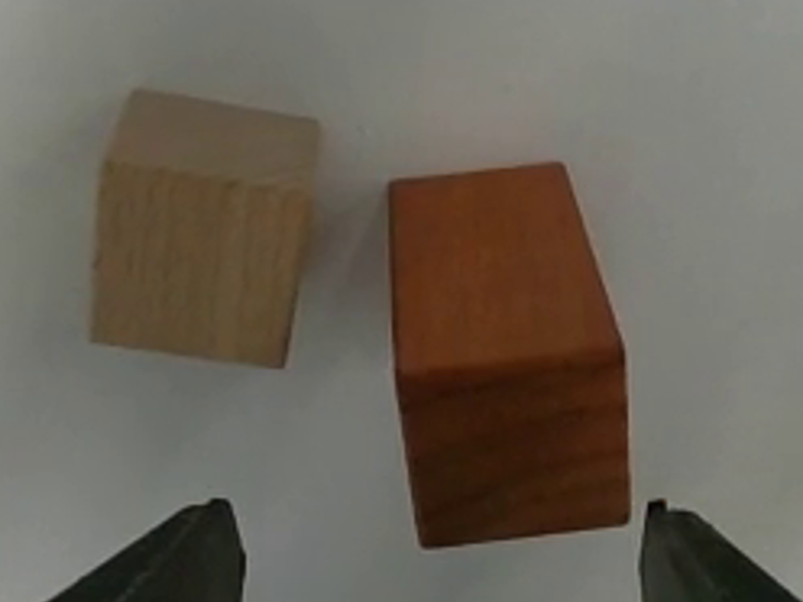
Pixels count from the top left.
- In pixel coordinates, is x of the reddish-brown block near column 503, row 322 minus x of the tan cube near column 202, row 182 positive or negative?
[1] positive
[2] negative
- 1
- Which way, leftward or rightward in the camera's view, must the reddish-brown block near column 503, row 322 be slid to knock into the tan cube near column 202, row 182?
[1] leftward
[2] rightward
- 1
